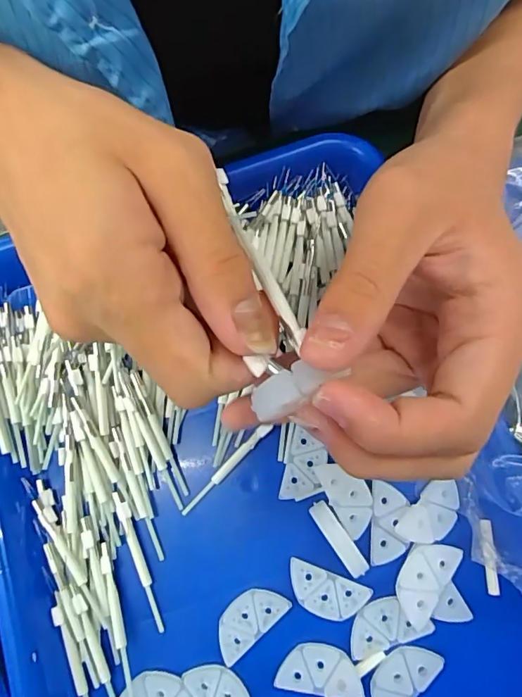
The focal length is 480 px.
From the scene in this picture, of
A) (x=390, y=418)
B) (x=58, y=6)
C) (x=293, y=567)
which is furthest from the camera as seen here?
(x=293, y=567)

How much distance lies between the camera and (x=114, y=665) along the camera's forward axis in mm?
232

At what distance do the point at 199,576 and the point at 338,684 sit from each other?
3.11 inches

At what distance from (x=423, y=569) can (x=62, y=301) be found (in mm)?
193

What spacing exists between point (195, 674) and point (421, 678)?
10.4cm

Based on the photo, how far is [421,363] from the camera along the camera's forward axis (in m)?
0.18

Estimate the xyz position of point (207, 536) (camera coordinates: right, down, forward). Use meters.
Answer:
(-0.027, 0.095, 0.246)

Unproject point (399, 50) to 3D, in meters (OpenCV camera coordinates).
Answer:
(0.062, -0.135, 0.219)

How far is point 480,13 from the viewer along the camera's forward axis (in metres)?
0.20

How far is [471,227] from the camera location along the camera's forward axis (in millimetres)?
154

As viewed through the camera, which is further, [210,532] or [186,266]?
[210,532]

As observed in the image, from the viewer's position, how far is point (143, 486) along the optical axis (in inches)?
9.79

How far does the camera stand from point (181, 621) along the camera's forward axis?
0.24 m

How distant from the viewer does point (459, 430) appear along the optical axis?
5.35 inches

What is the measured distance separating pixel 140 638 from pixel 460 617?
152 mm

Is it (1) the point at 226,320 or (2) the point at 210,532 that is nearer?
(1) the point at 226,320

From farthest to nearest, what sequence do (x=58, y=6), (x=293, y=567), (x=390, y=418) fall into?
(x=293, y=567) > (x=58, y=6) > (x=390, y=418)

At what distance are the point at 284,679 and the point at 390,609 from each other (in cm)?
5.8

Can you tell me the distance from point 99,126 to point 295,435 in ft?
0.55

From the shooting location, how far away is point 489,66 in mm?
213

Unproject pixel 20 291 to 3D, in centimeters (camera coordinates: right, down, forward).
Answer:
(-13.7, -3.3, 27.5)

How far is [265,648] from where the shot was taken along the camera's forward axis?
22.7 centimetres

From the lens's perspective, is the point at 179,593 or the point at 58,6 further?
the point at 179,593
